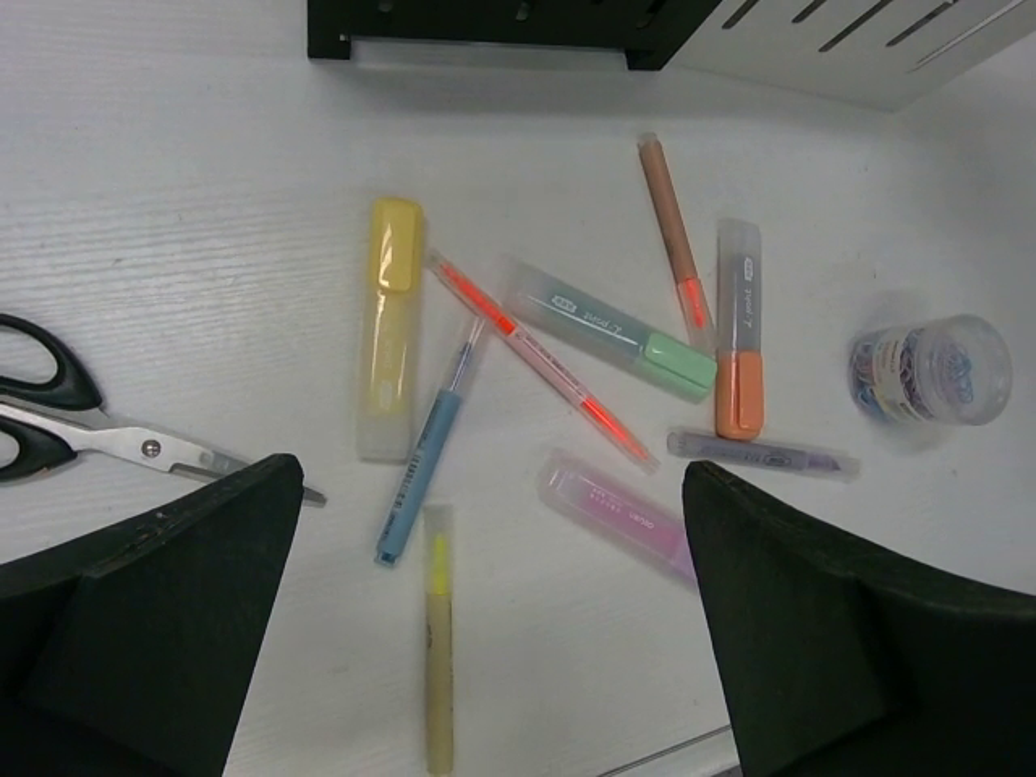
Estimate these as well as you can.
A horizontal line sweeps down the photo from the top edge. Which of the blue pen at [426, 454] or the yellow marker at [397, 222] does it touch first? Format: JSON
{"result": "the yellow marker"}
A tray lid slides in from the camera's right side. Which is hidden first: the pink-purple marker at [577, 489] or the yellow marker at [397, 222]? Format: JSON
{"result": "the pink-purple marker"}
Counting sideways only, which of the pink-purple marker at [577, 489] or the yellow marker at [397, 222] sits farther from the left side of the frame? Format: JSON
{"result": "the pink-purple marker"}
Printing this photo line by line beginning at the top, would the yellow marker at [397, 222] start printing earlier than the pink-purple marker at [577, 489]? Format: JSON
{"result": "yes"}
